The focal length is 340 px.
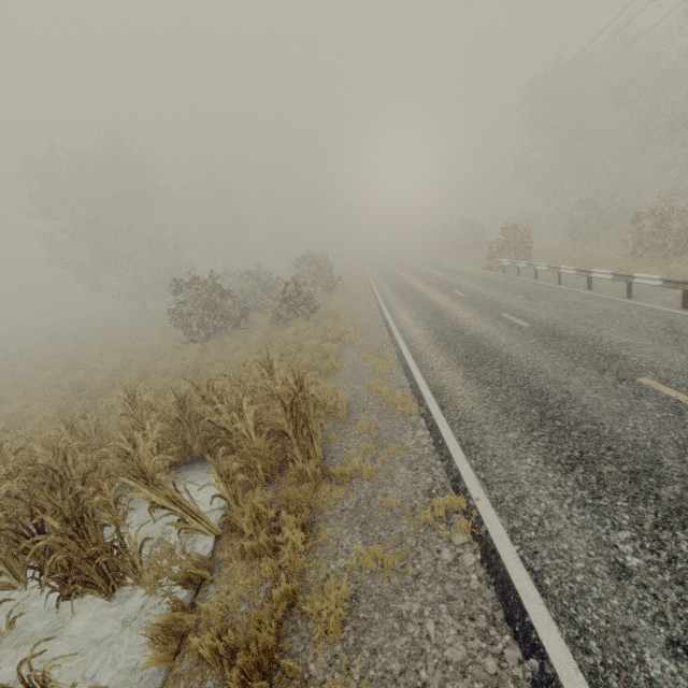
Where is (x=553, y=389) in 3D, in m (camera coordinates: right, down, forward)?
(3.91, 0.85, 6.43)

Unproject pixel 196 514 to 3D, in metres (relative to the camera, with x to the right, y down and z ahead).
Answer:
(-2.19, 2.52, 5.10)

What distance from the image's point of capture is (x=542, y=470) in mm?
4613

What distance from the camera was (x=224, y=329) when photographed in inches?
779

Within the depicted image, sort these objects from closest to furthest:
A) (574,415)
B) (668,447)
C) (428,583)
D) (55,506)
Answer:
1. (428,583)
2. (55,506)
3. (668,447)
4. (574,415)

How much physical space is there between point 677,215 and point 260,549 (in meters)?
20.6

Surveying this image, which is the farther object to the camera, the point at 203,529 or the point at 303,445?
the point at 303,445

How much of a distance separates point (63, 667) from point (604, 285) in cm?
1811

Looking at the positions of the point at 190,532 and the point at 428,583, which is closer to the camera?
the point at 428,583

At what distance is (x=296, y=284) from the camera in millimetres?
18484

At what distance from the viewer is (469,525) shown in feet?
13.3

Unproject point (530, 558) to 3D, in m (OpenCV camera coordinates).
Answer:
(1.92, 2.21, 3.54)

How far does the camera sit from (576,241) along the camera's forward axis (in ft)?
89.1

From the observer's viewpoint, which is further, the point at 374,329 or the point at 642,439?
the point at 374,329

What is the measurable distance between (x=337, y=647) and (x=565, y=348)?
761 cm

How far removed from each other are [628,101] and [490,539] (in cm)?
2884

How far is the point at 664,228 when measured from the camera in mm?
14742

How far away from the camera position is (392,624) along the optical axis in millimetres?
3357

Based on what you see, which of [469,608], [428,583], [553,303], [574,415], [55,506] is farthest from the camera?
[553,303]

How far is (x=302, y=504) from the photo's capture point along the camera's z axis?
4.79 m

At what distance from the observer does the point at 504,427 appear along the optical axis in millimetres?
5695
